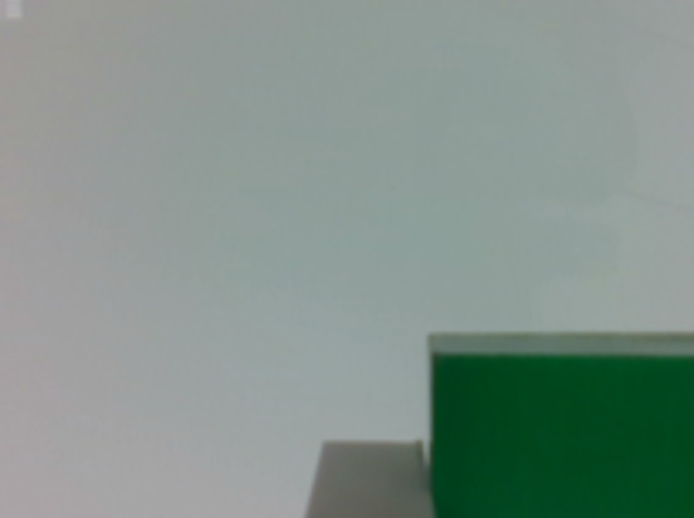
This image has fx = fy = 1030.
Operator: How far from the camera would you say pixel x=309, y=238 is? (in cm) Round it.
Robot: It's roughly 38 centimetres from the lens.
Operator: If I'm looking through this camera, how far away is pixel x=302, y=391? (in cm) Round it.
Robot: 38 centimetres from the camera.
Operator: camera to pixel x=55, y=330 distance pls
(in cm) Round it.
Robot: It's 39 centimetres away.
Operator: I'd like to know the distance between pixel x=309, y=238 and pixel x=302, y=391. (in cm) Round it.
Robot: Around 6 centimetres.
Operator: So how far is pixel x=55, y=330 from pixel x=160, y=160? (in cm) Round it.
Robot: About 7 centimetres.
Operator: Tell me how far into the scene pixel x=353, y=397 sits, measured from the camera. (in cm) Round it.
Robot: Maybe 38 centimetres.
